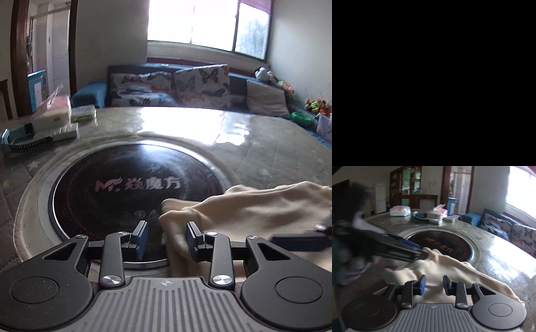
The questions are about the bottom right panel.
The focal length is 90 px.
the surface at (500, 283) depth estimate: 151 millimetres.
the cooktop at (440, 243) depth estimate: 323 millimetres.
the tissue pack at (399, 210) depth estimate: 543 millimetres.
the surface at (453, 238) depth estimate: 360 millimetres.
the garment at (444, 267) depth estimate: 205 millimetres.
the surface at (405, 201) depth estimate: 3014 millimetres.
